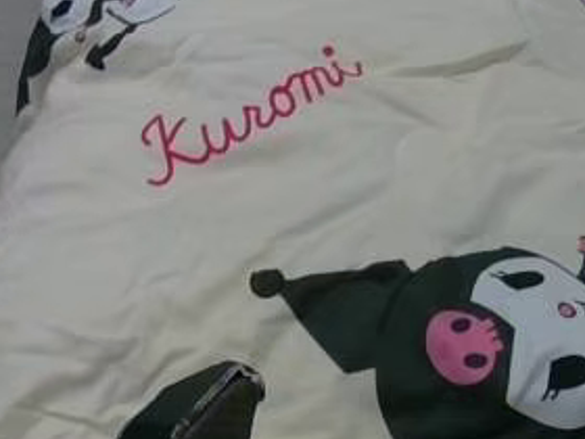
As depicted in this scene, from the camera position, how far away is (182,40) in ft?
1.840

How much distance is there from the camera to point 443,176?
1.550ft

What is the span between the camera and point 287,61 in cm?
53.8

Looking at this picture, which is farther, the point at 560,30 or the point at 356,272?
the point at 560,30

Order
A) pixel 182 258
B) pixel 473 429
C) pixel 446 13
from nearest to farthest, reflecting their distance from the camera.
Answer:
pixel 473 429, pixel 182 258, pixel 446 13

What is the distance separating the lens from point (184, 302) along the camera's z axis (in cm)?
45.5

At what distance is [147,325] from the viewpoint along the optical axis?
0.452 metres

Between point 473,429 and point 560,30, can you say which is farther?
point 560,30

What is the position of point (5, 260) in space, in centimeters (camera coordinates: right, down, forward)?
(-15.3, 2.4, 50.5)

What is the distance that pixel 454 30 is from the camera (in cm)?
53.5

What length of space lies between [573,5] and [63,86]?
32.4 centimetres

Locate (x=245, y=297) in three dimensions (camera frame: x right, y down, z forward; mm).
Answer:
(-23, 41, 450)

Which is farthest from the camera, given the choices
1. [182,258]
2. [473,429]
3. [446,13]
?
[446,13]

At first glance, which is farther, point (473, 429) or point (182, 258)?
point (182, 258)

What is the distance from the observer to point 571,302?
0.412m

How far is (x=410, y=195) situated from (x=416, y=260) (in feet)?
0.140

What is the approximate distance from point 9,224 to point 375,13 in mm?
249

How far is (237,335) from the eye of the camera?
0.441 meters

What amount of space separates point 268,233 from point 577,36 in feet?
0.746

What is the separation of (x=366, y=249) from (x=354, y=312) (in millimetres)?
37

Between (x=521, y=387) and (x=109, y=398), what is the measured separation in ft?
0.668

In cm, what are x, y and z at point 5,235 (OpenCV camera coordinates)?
(-15.7, 1.1, 51.8)

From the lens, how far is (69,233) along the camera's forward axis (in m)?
0.501
